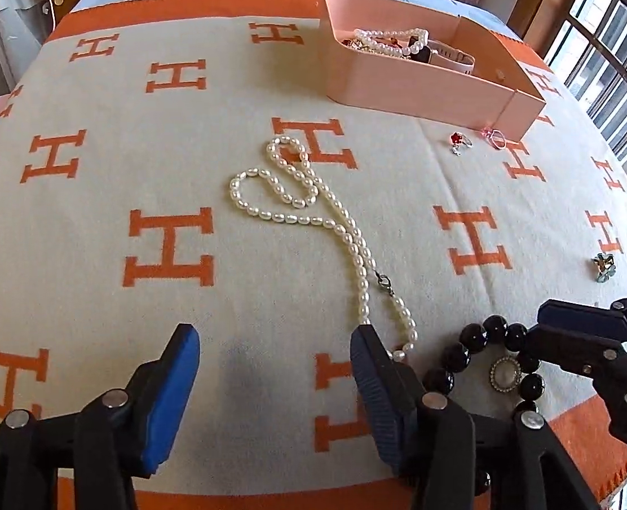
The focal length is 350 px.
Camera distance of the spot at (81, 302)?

Roughly 0.140 m.

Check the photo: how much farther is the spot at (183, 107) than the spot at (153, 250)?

Roughly 0.048 m.

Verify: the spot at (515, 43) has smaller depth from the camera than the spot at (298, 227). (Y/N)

N.

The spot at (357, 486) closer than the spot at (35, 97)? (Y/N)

Y.

